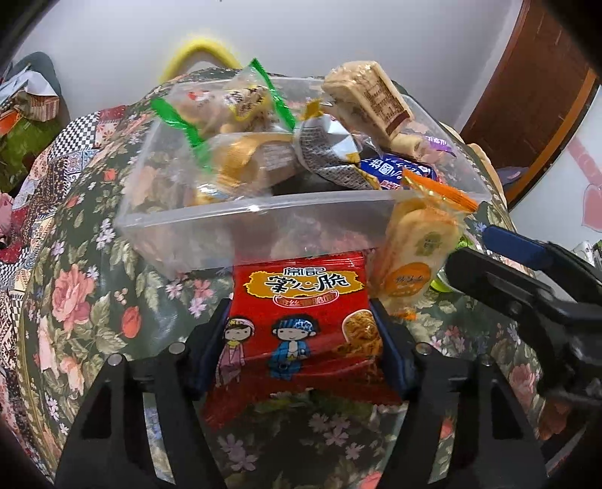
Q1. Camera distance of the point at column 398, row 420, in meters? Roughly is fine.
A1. 0.11

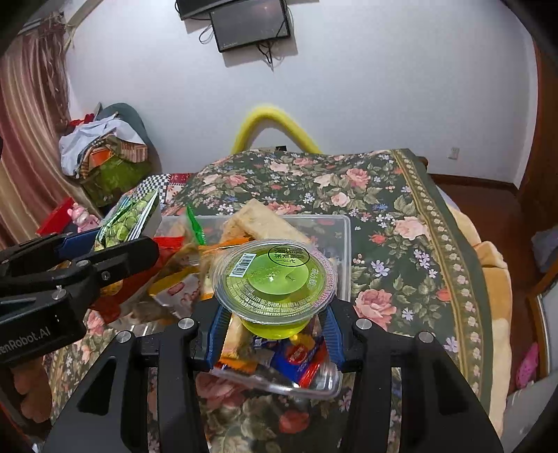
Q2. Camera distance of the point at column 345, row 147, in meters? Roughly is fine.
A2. 1.22

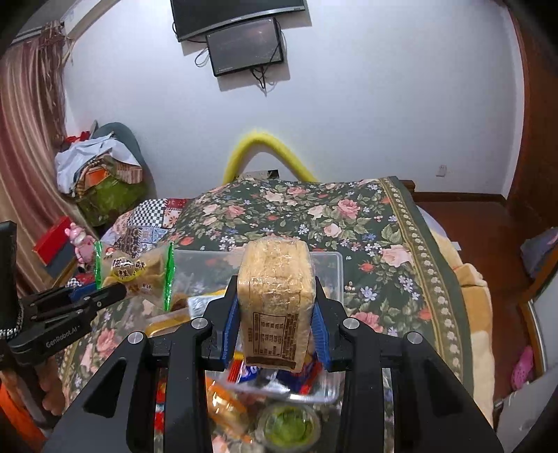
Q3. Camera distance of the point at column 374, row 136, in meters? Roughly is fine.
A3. 1.12

